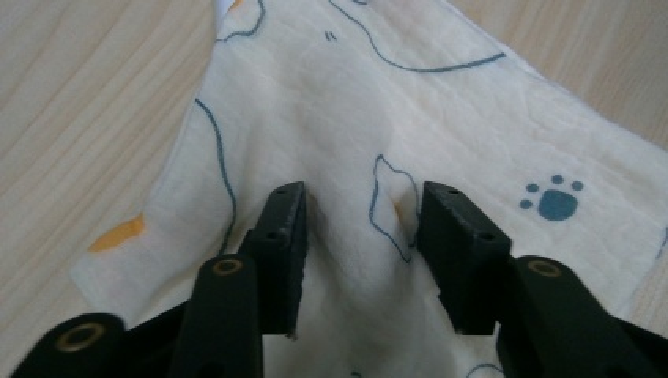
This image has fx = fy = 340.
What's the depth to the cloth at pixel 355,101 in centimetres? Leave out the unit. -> 10.2
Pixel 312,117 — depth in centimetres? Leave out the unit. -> 10.2
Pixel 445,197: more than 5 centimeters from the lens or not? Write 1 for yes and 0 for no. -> 1
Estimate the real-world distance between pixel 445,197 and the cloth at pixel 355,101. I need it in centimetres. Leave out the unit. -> 3.9
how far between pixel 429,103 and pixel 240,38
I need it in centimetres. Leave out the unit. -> 6.5
